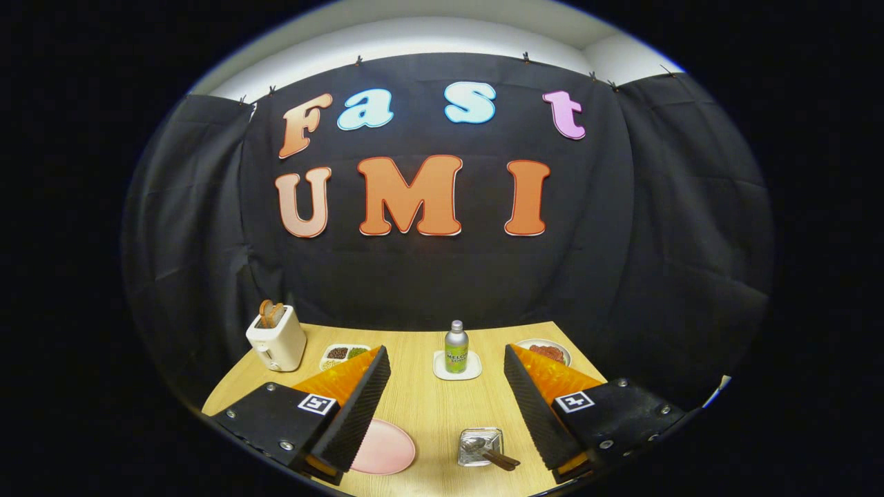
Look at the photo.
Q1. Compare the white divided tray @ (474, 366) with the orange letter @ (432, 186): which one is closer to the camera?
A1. the white divided tray

